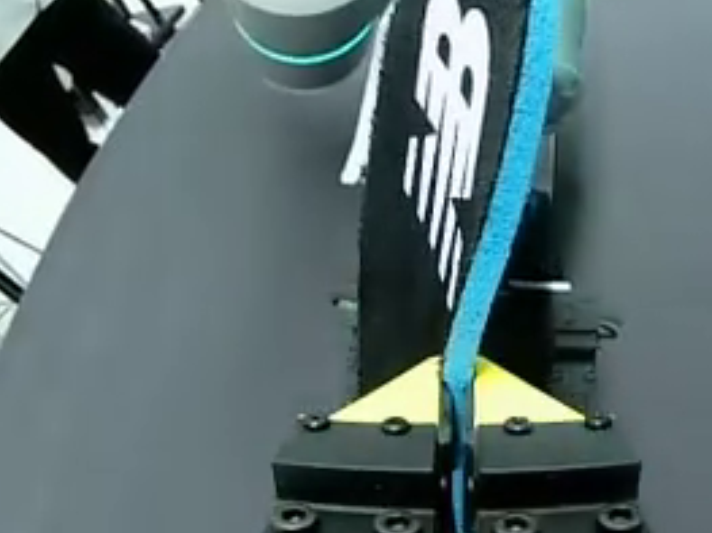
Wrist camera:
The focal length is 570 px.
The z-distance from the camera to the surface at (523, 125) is 3.7 inches.
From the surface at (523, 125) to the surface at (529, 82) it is 0.3 inches.
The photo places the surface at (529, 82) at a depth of 3.6 inches.
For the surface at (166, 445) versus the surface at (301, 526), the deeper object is the surface at (166, 445).
